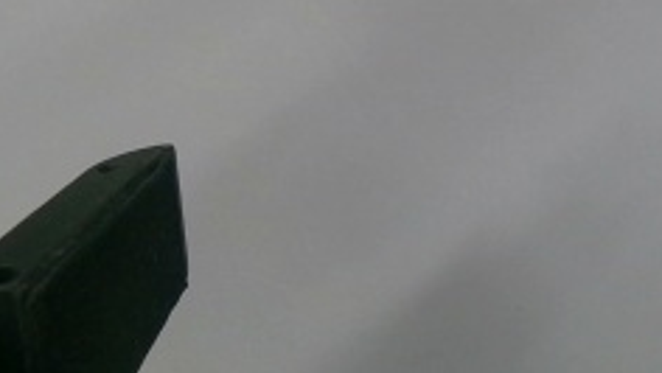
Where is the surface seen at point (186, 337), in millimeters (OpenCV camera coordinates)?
(-36, 38, 164)

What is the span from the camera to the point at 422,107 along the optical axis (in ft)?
0.570

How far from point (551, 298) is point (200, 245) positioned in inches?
3.71

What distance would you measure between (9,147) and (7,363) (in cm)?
16.9

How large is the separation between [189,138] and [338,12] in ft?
0.207

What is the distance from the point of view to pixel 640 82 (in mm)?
157

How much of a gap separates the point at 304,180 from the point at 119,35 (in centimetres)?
10.0

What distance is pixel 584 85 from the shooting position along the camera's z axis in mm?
162

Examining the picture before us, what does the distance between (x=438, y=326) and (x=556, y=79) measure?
0.076m

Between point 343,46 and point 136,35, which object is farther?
point 136,35

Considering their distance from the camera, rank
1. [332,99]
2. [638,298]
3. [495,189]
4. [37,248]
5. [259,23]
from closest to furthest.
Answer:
[37,248], [638,298], [495,189], [332,99], [259,23]

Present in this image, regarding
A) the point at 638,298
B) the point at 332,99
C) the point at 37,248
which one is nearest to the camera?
the point at 37,248

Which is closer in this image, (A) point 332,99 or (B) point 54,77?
(A) point 332,99

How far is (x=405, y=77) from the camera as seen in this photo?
0.591 feet

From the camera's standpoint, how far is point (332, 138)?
0.178 meters

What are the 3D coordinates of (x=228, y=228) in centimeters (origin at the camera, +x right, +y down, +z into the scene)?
(-2.8, 1.1, 17.5)

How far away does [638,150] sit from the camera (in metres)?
0.149

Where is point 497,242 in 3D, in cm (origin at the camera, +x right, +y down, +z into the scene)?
(4.2, 1.4, 15.0)

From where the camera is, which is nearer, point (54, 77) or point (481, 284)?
point (481, 284)

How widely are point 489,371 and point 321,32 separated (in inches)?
4.60

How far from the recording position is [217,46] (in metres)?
0.208

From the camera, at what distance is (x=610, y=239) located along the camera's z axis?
14.2cm

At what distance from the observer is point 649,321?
0.132 meters
